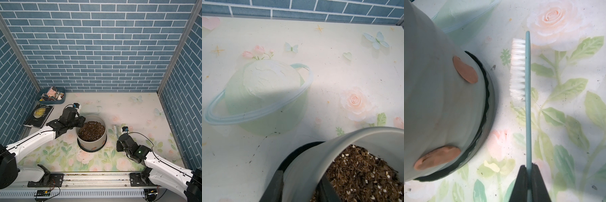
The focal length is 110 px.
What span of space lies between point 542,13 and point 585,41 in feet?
0.33

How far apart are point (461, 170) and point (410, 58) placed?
171 mm

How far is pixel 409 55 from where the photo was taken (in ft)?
0.35

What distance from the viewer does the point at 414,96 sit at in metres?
0.11

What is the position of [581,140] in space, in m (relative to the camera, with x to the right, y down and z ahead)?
(0.101, 0.049, 0.133)

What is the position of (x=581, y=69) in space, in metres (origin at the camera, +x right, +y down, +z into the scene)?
(0.116, -0.045, 0.155)

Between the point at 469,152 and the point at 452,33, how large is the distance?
28.7 cm

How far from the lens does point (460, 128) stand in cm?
15.0

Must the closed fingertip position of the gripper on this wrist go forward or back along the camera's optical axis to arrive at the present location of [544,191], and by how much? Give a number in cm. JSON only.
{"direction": "back", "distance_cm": 3.0}

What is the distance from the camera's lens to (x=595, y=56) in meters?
0.15

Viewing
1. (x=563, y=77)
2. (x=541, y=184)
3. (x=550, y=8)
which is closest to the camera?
(x=541, y=184)

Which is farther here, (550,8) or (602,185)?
(550,8)

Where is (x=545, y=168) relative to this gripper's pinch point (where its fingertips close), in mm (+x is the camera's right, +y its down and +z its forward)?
(37, 32, 53)

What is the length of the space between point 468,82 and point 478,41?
15.4 centimetres

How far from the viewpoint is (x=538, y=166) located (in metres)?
0.15

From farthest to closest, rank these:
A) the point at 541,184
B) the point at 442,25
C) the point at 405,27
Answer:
the point at 442,25 → the point at 405,27 → the point at 541,184

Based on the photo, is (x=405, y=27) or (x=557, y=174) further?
(x=557, y=174)

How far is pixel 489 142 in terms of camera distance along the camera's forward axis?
19.4 centimetres

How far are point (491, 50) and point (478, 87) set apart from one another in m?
0.11

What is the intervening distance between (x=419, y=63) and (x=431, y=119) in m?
0.05

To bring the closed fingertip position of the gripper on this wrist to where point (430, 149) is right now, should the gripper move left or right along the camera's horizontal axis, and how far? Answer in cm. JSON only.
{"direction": "left", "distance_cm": 9.1}

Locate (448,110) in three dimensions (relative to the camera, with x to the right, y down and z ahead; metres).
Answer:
(-0.058, 0.009, 0.132)

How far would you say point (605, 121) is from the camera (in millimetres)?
125

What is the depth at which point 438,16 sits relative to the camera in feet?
1.25

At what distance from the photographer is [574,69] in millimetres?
160

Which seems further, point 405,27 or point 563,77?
point 563,77

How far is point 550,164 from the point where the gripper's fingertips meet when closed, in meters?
0.07
